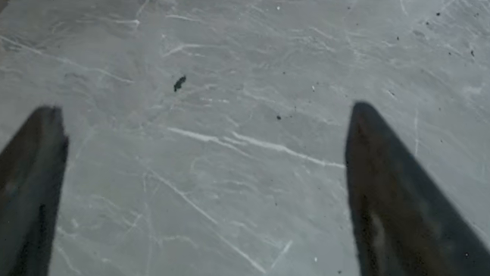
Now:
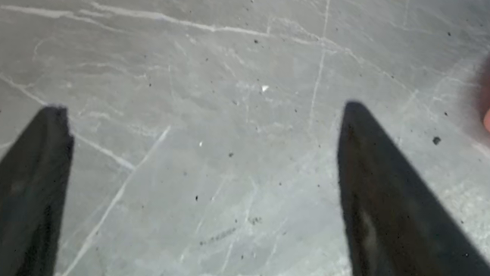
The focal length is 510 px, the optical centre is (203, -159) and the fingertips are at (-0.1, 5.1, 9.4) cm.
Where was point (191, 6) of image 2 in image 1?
[306, 142]
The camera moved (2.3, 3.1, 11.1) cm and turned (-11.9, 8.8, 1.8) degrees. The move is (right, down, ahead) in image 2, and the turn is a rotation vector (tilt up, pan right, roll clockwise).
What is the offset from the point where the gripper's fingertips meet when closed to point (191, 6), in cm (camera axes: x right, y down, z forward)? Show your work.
Same point in image 1: (306, 142)
Lens distortion: small
Without the rotation = (306, 142) rotated by (11.9, -8.8, -1.8) degrees = (227, 7)
Disparity in x = 227 - 191 = 36 px
Pixels from centre = 227 - 203 = 24 px
Depth = (focal length * move right - pixels from centre * move ahead) / disparity = (510 * 2.3 - 24 * 11.1) / 36 = (1173 - 266.4) / 36 = 906.6 / 36 = 25.2 cm
Right of the camera ≈ -0.6 cm
Down from the camera ≈ 7.6 cm
Offset = (right, down, depth) - fingertips = (-0.6, 7.6, 25.2) - (-0.1, 5.1, 9.4) = (-0.5, 2.5, 15.8) cm
Would closing now pinch that exact spot? no
